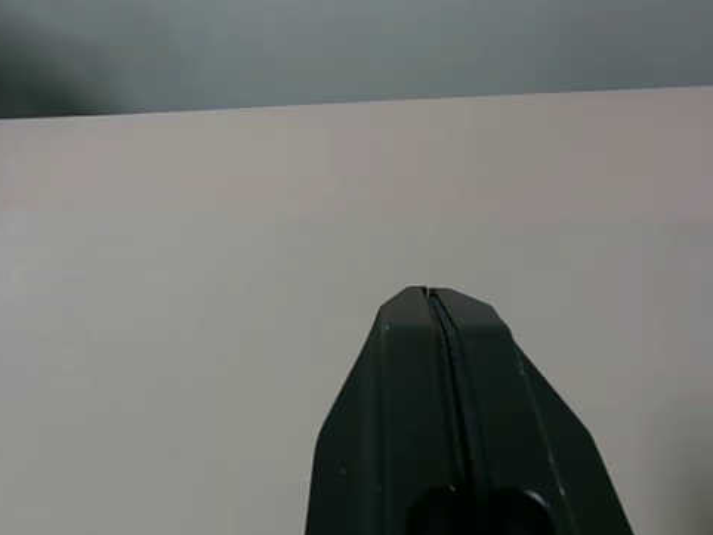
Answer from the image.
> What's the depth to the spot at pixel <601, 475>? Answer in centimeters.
about 6.2 cm
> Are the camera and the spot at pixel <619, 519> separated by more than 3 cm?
yes
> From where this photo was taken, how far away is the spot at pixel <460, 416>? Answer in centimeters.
about 6.5 cm
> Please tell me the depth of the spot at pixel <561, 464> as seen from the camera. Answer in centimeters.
about 6.2 cm
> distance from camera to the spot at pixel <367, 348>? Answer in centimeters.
about 7.6 cm
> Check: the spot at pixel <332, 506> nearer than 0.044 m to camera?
no
